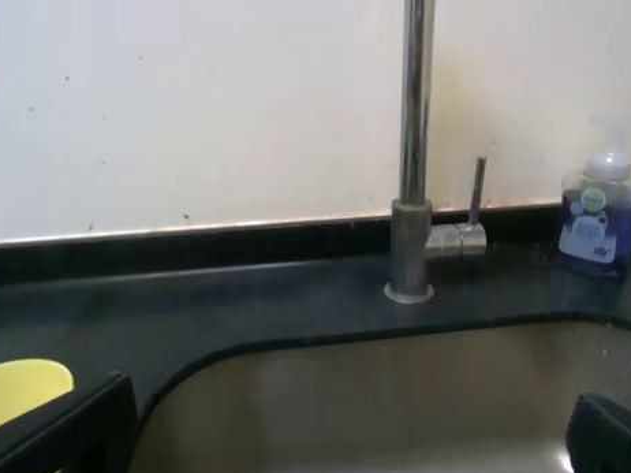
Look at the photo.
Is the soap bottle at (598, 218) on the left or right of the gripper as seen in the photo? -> right
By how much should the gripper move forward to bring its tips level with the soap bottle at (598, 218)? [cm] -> ~27.9 centimetres
